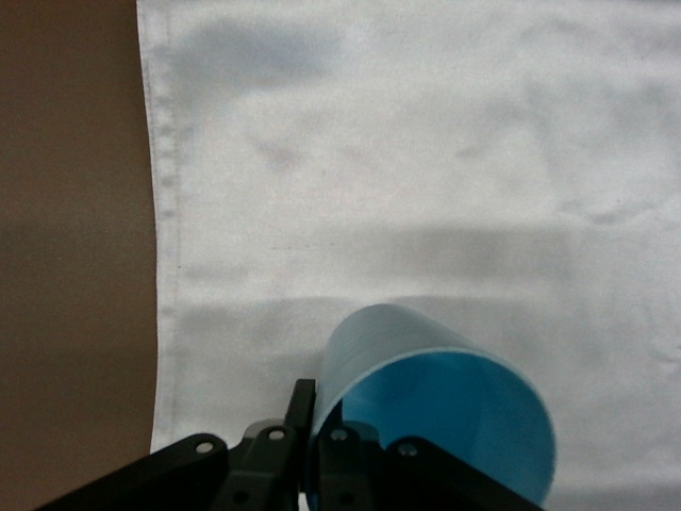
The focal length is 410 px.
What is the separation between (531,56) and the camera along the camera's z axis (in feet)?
0.75

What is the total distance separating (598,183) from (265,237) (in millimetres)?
196

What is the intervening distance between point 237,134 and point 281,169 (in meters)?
0.03

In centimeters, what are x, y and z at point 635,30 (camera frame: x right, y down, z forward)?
(16.6, -13.1, 23.4)

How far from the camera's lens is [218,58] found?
205 millimetres

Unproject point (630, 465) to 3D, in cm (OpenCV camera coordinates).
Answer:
(17.3, 12.4, 24.7)

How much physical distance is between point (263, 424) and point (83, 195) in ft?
0.55

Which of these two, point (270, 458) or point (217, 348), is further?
point (217, 348)

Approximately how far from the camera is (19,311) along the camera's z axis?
0.710ft

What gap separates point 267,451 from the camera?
109 millimetres

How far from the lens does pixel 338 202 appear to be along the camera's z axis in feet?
0.74

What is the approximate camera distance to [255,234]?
22.3 cm

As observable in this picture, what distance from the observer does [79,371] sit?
8.69 inches

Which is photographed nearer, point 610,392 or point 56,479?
point 56,479

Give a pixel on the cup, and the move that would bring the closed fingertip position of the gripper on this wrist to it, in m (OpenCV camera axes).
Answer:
(447, 415), offset (0.058, 0.010, 0.026)

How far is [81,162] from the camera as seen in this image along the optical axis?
8.51 inches

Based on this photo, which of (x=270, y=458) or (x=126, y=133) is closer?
(x=270, y=458)

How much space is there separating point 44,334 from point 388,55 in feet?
0.78
